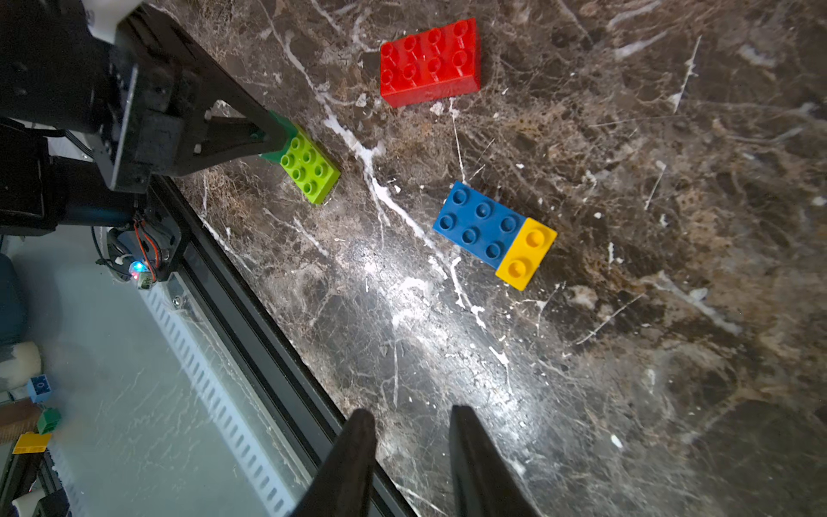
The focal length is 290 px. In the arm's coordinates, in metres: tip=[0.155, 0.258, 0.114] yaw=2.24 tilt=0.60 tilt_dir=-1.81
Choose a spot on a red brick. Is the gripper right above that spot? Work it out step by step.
Red brick: at (429, 59)
Spot straight below the gripper: (475, 338)
Gap right in the picture ≈ -0.025 m
Gap up in the picture ≈ 0.164 m
Picture right, in the arm's axes = (cos(yaw), sin(yaw)) = (cos(2.24), sin(2.24)) = (-0.620, 0.784)
Picture up, in the arm's axes = (-sin(yaw), cos(yaw)) = (-0.784, -0.620)
Move = gap right * picture right + gap up * picture up = -0.025 * (-0.620, 0.784) + 0.164 * (-0.784, -0.620) = (-0.113, -0.121) m
Target = tip + move = (0.155, 0.258) + (-0.113, -0.121) = (0.042, 0.137) m
Length of the move = sqrt((-0.113)^2 + (-0.121)^2) = 0.166 m
Lined up (within 0.02 m)? 0.166 >= 0.02, so no
